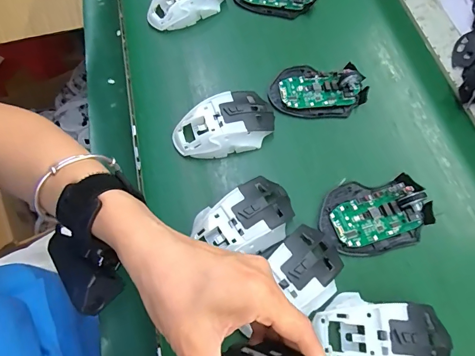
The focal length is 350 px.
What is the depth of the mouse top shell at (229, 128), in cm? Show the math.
Edge pixels: (172, 139), (274, 113)
Actual size ≈ 11.9 cm
Size in pixels = √((274 − 172)² + (139 − 113)²) = 105 px
Depth = focal length × actual size ÷ size in pixels = 350 × 11.9 ÷ 105 = 39.7 cm
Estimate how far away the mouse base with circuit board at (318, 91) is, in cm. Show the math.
Edge pixels: (268, 95), (369, 88)
Actual size ≈ 12.6 cm
Size in pixels = √((369 − 268)² + (95 − 88)²) = 101 px
Depth = focal length × actual size ÷ size in pixels = 350 × 12.6 ÷ 101 = 43.7 cm
